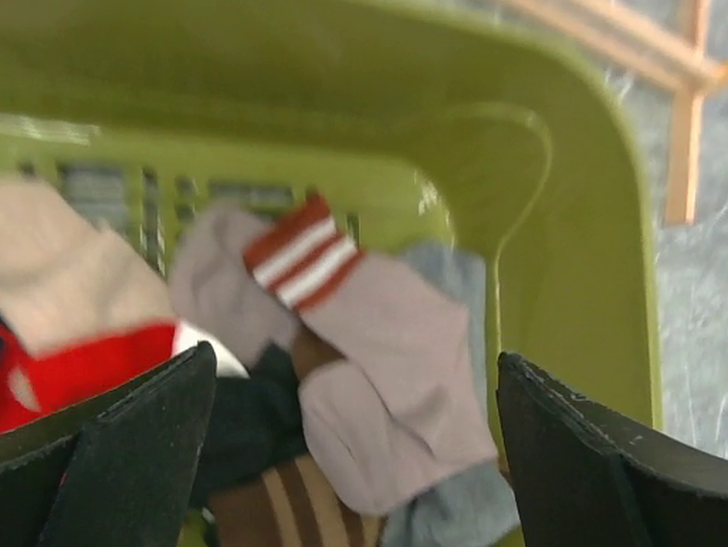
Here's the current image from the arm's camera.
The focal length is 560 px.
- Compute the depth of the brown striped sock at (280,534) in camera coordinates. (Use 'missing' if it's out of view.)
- approximately 10.4 inches
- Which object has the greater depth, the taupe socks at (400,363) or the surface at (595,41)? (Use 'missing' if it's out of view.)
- the surface at (595,41)
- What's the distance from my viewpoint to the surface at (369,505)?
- approximately 10.8 inches
